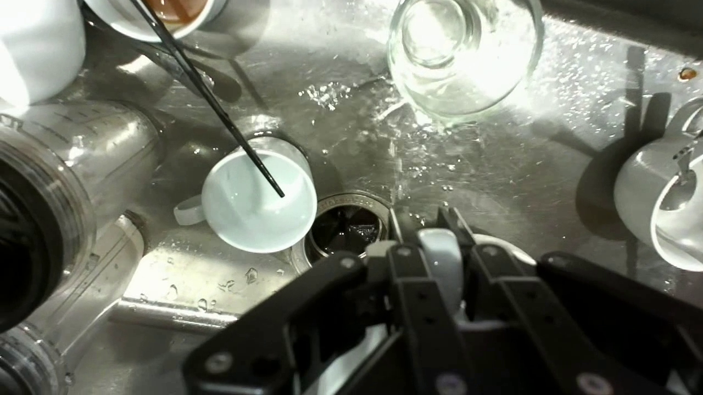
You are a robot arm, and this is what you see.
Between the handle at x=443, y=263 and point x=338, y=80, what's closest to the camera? The handle at x=443, y=263.
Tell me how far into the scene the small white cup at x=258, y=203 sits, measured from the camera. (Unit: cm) 31.7 cm.
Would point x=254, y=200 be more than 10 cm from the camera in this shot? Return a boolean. True
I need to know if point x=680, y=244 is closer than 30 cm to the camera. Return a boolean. False
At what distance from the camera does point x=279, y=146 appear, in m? 0.326 m.
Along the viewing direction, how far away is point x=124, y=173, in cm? 25.8 cm.
